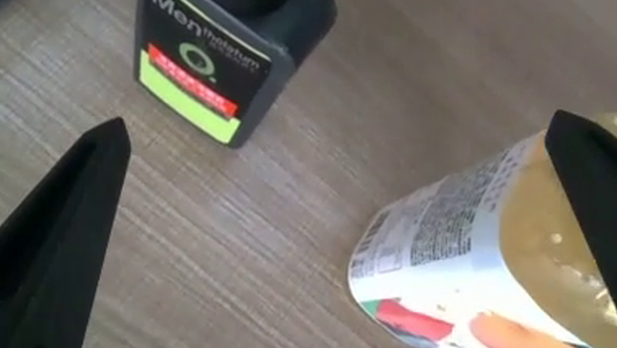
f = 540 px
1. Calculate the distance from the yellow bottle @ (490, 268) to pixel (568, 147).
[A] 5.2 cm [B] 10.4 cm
[A]
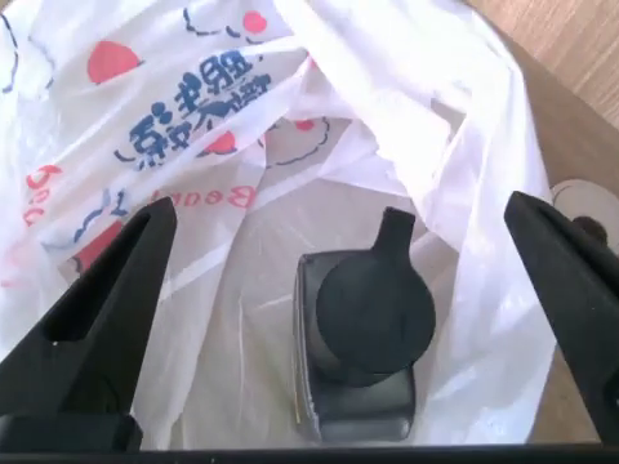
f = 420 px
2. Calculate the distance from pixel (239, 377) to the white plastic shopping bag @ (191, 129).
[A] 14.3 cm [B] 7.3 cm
[A]
